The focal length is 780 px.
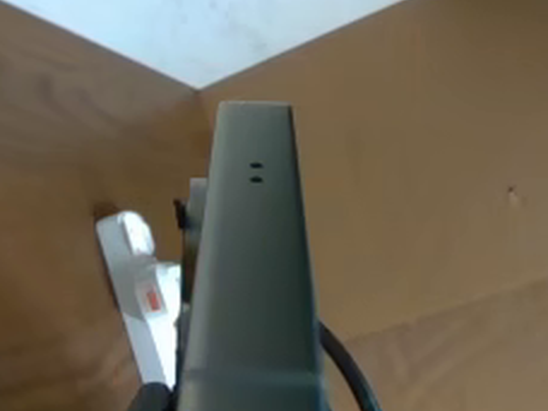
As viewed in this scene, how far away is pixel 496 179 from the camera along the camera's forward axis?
101.3 cm

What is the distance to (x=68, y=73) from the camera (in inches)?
30.27

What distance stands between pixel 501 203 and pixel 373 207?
6.49 inches

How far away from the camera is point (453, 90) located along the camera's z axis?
3.399ft

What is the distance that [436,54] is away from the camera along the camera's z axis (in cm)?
104.6

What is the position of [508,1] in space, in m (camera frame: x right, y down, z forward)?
(0.304, -0.267, 1.014)

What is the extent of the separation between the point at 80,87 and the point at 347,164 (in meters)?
0.429

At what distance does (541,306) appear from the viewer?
99.0 centimetres

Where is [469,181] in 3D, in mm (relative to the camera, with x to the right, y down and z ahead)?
(252, -33, 1023)

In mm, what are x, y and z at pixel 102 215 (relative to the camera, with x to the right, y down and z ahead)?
(-163, 8, 734)

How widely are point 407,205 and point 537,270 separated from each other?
0.180m

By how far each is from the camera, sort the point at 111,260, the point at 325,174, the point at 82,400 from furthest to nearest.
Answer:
the point at 325,174 > the point at 111,260 > the point at 82,400

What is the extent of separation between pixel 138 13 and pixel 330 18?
31.7 cm

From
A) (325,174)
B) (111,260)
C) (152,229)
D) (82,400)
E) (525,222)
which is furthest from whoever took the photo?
(325,174)

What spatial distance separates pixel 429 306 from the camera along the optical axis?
1.038 metres

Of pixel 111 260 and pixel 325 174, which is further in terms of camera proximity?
pixel 325 174

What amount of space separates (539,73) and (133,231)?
1.898ft

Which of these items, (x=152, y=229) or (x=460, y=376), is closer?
(x=152, y=229)

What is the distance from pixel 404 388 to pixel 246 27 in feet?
1.675

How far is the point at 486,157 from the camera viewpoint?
1.017m

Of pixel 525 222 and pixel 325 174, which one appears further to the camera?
pixel 325 174

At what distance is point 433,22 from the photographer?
1.048 m

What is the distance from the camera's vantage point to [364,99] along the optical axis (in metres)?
1.080
